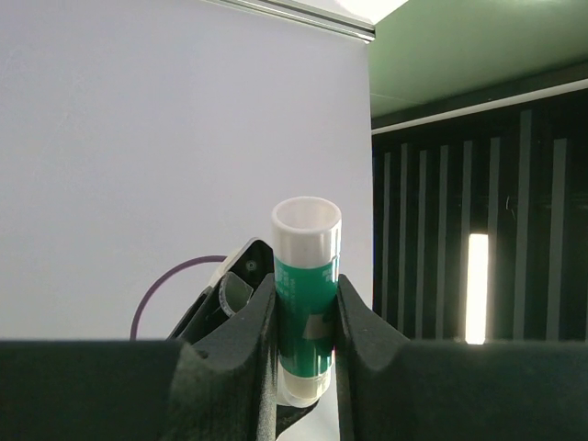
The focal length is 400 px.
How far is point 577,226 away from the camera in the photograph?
1990mm

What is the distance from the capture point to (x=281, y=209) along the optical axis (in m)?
0.112

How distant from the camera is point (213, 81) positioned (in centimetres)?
74.7

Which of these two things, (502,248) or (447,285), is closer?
(502,248)

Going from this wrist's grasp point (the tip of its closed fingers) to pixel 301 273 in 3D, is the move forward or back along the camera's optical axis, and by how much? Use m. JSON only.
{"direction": "back", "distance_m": 0.038}

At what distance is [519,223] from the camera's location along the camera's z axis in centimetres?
219.7

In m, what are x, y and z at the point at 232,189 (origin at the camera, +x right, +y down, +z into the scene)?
(-0.116, -0.059, 0.771)

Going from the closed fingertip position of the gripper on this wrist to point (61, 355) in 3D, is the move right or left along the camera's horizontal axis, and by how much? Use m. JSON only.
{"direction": "left", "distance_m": 0.026}

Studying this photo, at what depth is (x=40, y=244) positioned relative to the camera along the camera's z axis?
63.0cm

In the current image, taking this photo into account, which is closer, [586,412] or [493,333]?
[586,412]

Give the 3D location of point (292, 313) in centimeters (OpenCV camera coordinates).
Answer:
(0.0, 2.8, 11.8)

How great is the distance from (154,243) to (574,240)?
85.03 inches

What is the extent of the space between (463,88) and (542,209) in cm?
88.2

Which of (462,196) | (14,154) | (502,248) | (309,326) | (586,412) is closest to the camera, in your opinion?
(586,412)

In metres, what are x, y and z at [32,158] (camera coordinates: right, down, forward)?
(-0.398, -0.094, 0.621)

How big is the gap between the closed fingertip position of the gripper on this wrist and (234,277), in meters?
0.130

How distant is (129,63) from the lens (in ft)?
2.230

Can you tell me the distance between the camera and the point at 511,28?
140.9 cm

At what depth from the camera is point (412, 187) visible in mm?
2750

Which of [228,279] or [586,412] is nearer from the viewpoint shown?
[586,412]

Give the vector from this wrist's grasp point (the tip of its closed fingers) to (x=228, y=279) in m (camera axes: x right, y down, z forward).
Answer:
(-0.048, 0.018, 0.110)

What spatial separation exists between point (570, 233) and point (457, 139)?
876 mm

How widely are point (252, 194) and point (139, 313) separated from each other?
0.299m

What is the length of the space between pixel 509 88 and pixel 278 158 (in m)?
1.629

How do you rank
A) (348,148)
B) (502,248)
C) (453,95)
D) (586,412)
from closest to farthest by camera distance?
(586,412) < (348,148) < (453,95) < (502,248)

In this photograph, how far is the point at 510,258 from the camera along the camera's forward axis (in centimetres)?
231.0

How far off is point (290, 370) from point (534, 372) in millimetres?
104
